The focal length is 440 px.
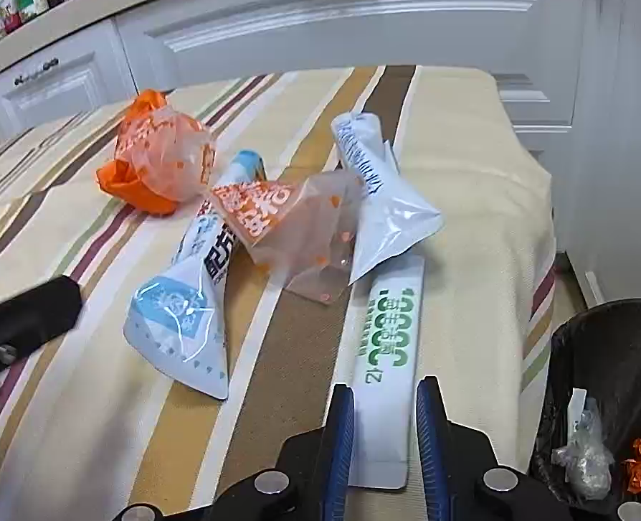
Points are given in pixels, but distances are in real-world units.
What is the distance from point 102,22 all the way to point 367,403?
0.786 meters

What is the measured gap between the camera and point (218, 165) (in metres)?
0.290

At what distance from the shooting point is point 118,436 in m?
0.142

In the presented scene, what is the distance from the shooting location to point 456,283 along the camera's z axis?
0.165 meters

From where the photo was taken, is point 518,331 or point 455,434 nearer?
point 455,434

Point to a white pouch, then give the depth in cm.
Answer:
(386, 194), 16.7 cm

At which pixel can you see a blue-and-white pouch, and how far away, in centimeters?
(192, 302), 15.6 centimeters

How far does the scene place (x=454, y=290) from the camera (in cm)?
16.3

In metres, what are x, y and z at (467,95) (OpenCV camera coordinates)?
(0.112, -0.132, 0.316)

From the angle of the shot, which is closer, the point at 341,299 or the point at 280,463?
the point at 280,463

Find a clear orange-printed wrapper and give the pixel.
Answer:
(292, 223)

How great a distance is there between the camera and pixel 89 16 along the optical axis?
1.993 ft

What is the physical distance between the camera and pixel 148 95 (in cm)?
26.8

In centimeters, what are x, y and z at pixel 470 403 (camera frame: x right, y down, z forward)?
(4.6, 4.5, 12.7)

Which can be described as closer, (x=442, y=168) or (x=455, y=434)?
(x=455, y=434)

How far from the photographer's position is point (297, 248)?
17.1cm

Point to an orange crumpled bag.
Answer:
(156,158)

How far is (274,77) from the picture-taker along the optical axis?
17.08 inches

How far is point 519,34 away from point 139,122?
2.017ft

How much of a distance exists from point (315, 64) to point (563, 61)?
410 mm

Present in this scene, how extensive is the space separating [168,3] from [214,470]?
0.723m
